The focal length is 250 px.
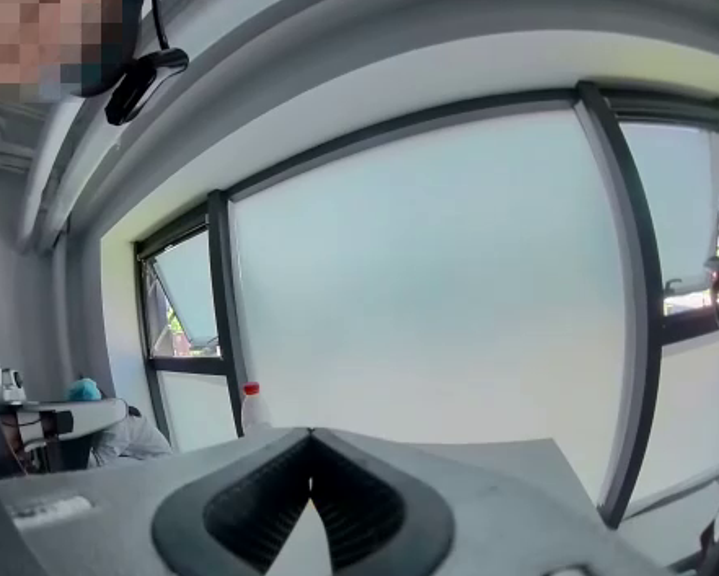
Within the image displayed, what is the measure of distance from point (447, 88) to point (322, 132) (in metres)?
0.474

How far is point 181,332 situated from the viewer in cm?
132.8

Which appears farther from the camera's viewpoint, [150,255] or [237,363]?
[150,255]

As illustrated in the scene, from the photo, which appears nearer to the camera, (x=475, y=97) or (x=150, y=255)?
(x=475, y=97)

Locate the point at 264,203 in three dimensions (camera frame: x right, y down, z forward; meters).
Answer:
(-0.434, -0.408, 1.079)

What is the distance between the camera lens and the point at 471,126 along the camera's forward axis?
0.831 m

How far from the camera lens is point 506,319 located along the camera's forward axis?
2.639 ft

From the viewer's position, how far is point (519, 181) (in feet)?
2.597

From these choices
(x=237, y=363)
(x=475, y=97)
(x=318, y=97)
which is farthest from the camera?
(x=237, y=363)

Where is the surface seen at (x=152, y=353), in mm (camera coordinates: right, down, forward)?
(-1493, 466, 1372)

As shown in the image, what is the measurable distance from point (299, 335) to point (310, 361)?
123 millimetres

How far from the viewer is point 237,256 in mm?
1109

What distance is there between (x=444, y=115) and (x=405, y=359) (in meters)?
0.902

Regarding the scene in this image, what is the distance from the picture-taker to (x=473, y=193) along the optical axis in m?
0.837

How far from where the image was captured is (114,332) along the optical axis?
3.817 feet

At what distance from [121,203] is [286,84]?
1142mm

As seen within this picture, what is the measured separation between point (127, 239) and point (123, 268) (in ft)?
0.748

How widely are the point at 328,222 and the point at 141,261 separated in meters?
1.485

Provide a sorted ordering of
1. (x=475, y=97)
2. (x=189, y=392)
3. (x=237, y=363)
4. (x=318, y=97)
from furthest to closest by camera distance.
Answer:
1. (x=189, y=392)
2. (x=237, y=363)
3. (x=475, y=97)
4. (x=318, y=97)

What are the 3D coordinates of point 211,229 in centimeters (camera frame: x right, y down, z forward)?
(-72.2, -30.4, 106.9)

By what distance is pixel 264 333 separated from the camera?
1.072 m

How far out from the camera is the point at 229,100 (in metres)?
0.720

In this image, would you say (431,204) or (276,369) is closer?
(431,204)
